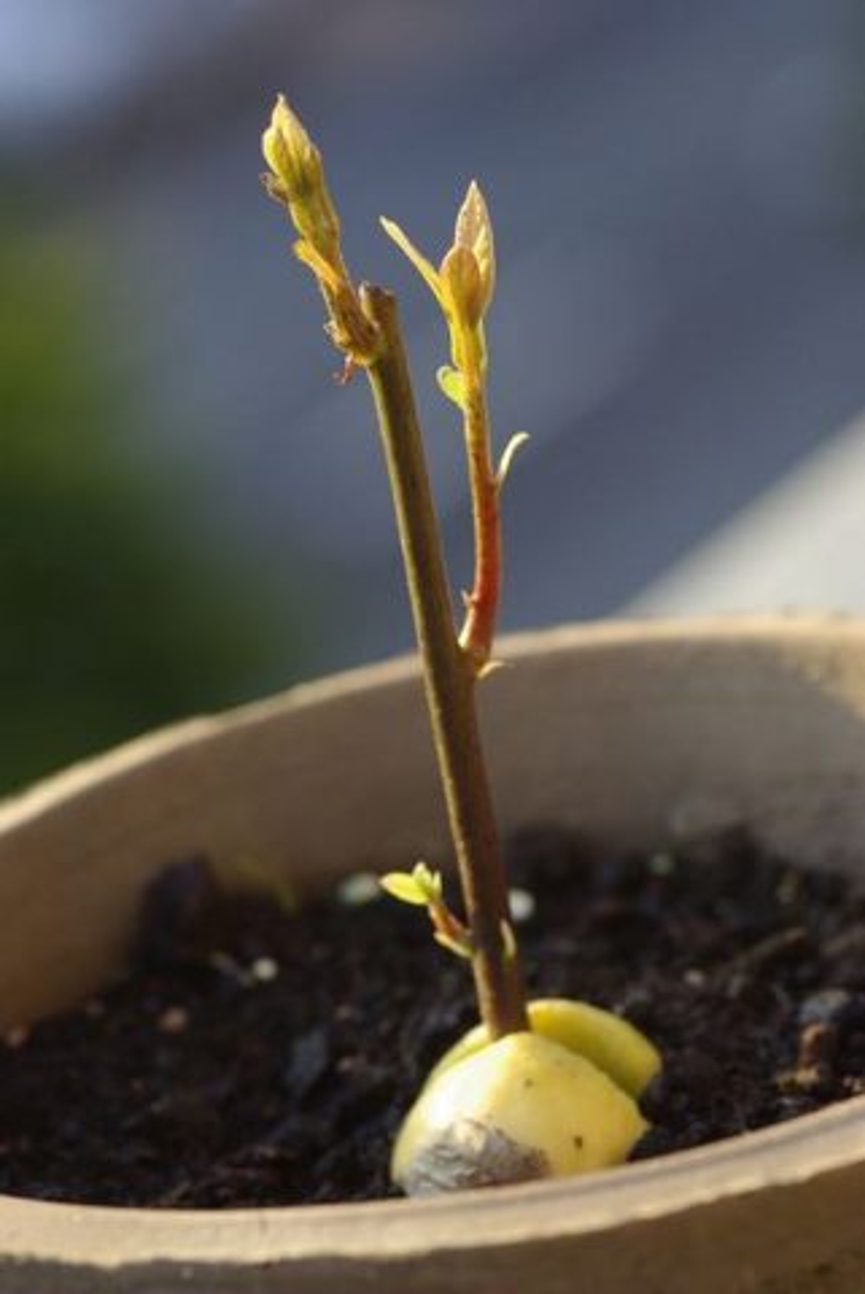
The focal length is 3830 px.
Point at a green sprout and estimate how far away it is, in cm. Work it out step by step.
Location: (513, 1044)
Opposite edges: (278, 98), (537, 1174)
Size in pixels = √((537 − 278)² + (1174 − 98)²) = 1107 px
Real size ≈ 16.9 cm
Depth = focal length × real size ÷ size in pixels = 3830 × 16.9 ÷ 1107 = 58.5 cm
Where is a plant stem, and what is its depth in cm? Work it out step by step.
Location: (443, 680)
Opposite edges: (373, 287), (507, 1031)
Size in pixels = √((507 − 373)² + (1031 − 287)²) = 756 px
Real size ≈ 11.6 cm
Depth = focal length × real size ÷ size in pixels = 3830 × 11.6 ÷ 756 = 58.8 cm
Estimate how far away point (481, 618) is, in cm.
58.5
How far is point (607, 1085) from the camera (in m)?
0.592
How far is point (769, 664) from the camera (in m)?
0.724
